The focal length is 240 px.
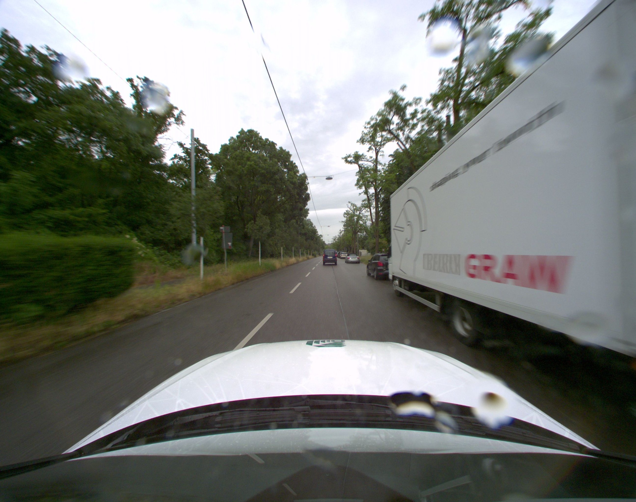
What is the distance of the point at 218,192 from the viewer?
10664 mm

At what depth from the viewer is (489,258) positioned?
3017 millimetres

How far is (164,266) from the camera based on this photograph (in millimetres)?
15355

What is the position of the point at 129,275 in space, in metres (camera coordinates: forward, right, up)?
(5.89, -4.77, -0.64)

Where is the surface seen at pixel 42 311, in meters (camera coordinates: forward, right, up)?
(4.10, -4.82, -1.05)

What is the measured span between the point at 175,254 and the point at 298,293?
14641mm

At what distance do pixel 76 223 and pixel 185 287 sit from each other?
865 cm

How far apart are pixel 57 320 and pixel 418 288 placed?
28.2ft

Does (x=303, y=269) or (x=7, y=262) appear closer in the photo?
(x=7, y=262)

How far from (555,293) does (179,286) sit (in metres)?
10.3

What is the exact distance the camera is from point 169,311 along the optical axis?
23.9ft

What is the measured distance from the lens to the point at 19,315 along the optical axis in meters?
4.01

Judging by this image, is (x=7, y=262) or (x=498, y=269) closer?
(x=498, y=269)

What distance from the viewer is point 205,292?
30.6 ft

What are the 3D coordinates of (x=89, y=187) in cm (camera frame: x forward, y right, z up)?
(1306, -1279, 335)

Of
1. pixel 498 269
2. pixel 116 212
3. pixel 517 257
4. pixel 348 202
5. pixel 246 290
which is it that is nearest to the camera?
pixel 517 257

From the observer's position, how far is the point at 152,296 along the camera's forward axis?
7.54 meters

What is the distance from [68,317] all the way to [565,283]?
795 centimetres

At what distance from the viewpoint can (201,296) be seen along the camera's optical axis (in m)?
8.86

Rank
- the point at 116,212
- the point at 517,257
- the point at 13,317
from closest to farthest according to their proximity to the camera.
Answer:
the point at 517,257, the point at 13,317, the point at 116,212

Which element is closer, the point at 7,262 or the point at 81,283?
the point at 7,262

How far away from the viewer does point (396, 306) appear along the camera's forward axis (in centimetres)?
659

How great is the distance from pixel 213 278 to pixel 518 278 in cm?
1064
